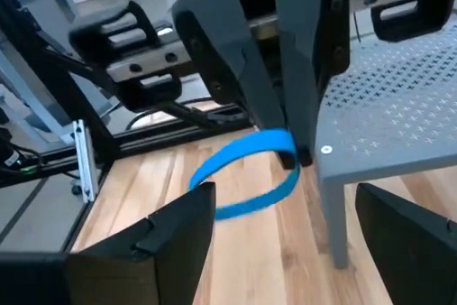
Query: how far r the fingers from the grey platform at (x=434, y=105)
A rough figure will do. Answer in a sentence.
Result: The gap from the gripper tips to the grey platform at (x=434, y=105) is around 0.21 m.
